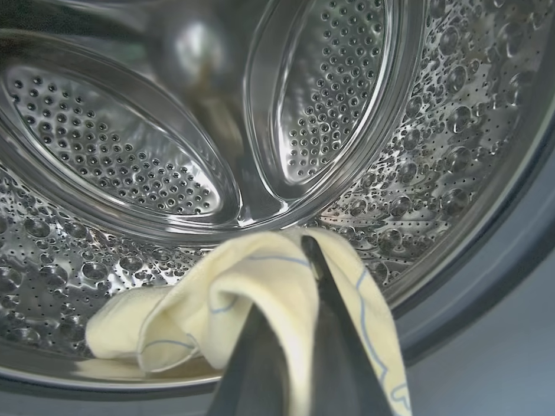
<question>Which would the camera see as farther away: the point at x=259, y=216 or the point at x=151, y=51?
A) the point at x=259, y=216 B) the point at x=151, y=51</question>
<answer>A) the point at x=259, y=216</answer>
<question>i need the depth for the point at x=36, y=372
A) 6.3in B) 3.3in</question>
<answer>A) 6.3in</answer>
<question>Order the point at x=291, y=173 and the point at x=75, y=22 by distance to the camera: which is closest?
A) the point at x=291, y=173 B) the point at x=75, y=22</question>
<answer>B) the point at x=75, y=22</answer>
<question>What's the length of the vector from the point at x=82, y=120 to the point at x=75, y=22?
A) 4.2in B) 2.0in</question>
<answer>A) 4.2in</answer>
